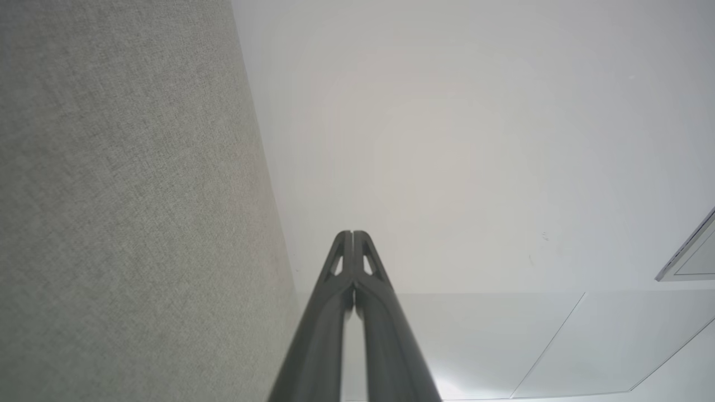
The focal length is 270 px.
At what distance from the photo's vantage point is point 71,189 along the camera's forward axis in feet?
0.392

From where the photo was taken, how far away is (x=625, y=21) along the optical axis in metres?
0.372

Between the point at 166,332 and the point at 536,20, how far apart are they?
560 millimetres

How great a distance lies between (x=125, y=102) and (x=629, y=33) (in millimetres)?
619

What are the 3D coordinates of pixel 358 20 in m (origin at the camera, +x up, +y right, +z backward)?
(0.285, 0.004, -0.395)

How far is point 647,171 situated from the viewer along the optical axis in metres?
0.482

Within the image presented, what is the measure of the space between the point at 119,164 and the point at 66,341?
0.294 ft

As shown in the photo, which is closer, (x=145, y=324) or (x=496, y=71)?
(x=145, y=324)

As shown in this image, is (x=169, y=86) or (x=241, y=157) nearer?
(x=169, y=86)

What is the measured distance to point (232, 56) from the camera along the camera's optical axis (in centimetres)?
29.8

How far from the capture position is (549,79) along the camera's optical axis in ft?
1.345

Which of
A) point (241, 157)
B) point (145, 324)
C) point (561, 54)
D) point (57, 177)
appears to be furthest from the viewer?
point (561, 54)

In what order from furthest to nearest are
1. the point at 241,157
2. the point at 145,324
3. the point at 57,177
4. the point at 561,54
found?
the point at 561,54 → the point at 241,157 → the point at 145,324 → the point at 57,177

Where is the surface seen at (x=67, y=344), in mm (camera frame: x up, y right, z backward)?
(-59, -130, -116)

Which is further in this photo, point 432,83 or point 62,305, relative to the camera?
point 432,83

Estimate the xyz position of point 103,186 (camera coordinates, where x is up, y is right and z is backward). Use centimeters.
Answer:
(1.4, -12.8, -13.5)

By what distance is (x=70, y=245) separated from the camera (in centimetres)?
11.8

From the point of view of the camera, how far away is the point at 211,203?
0.241 m

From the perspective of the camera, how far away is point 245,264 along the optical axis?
12.13 inches

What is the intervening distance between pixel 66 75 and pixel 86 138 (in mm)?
28

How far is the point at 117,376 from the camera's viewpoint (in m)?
0.141

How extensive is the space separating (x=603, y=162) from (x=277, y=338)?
637 mm

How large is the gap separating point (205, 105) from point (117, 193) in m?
0.124
